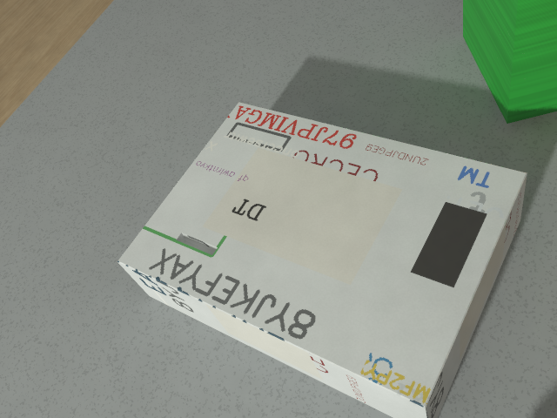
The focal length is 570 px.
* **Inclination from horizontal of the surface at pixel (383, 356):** 0°
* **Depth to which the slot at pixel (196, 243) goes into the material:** 4 millimeters
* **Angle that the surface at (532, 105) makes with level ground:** 90°
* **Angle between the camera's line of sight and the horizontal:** 51°
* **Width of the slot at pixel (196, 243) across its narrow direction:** 5 millimeters
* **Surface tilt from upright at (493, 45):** 0°
